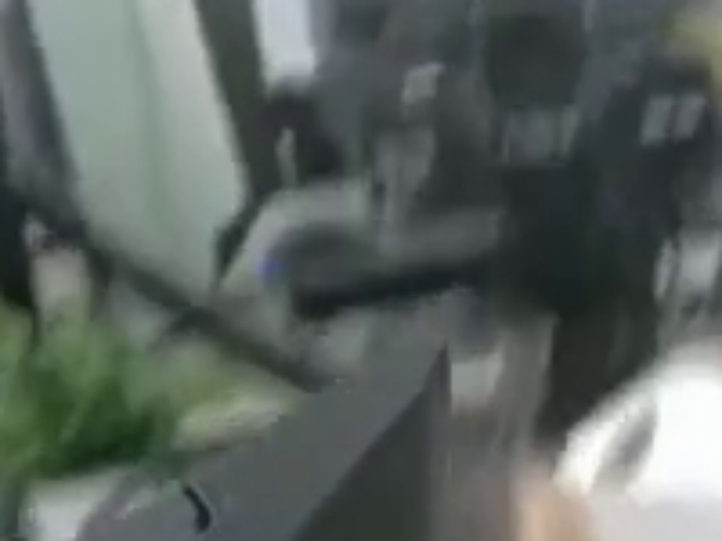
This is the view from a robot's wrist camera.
How far away from the viewer does the spot at pixel <330, 474> sit? Use m. Leave out the unit. Answer: 0.079
How far is the spot at pixel <81, 380> from where the picture was taken? Use m. Leave out the unit. Answer: 0.676
Which one is more distant from the lens: the spot at pixel <92, 247> or the spot at pixel <30, 513>? Answer: spot at pixel <92, 247>
From the camera, how far is the spot at pixel <5, 146>? Use m. Leave out the unit. Answer: 0.784
The spot at pixel <167, 467> is less than 1 meter from camera, true? Write 1 for yes and 0 for no. Answer: 1
